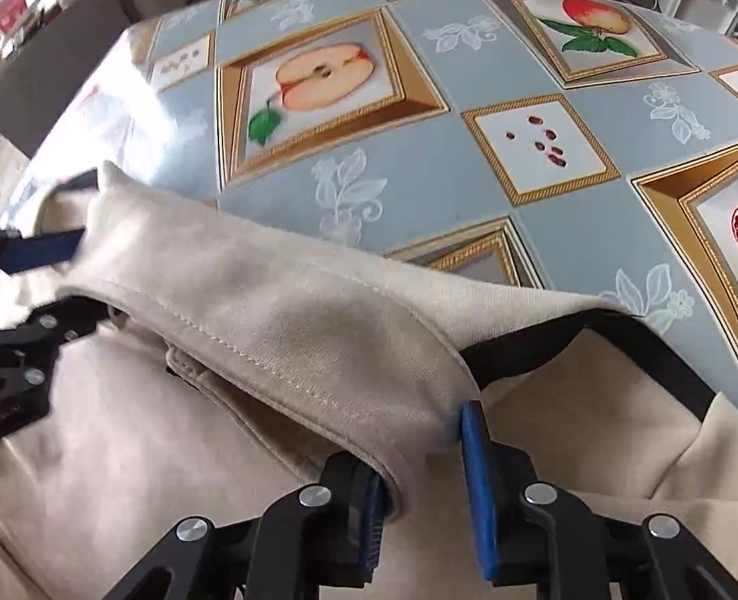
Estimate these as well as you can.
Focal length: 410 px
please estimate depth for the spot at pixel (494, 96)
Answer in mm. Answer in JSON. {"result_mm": 213}
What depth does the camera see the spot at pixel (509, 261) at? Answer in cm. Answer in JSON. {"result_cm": 17.7}
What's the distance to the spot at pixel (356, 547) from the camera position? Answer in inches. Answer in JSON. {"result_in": 2.7}
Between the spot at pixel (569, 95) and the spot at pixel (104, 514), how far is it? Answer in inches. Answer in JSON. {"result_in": 13.9}
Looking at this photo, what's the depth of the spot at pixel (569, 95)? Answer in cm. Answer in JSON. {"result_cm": 20.7}
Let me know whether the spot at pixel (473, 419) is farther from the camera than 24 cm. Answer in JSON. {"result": false}
